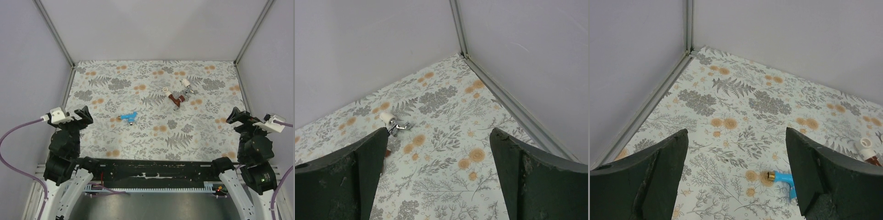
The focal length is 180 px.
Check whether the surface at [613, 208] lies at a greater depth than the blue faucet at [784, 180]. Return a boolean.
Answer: false
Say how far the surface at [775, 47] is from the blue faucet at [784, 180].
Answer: About 0.490m, straight-line.
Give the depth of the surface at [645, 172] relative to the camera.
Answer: 0.081m, roughly.
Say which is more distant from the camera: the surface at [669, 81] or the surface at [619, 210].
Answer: The surface at [669, 81] is more distant.
